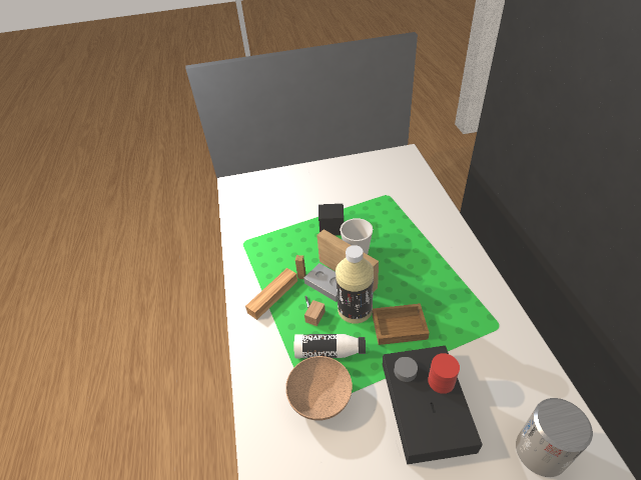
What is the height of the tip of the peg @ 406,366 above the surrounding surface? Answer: 1.6 cm
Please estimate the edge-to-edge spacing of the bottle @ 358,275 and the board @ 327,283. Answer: 0.7 cm
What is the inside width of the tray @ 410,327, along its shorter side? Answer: 5.7 cm
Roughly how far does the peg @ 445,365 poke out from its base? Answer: 5.2 cm
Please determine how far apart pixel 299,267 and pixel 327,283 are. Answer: 6.6 cm
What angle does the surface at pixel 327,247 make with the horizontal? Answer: 89°
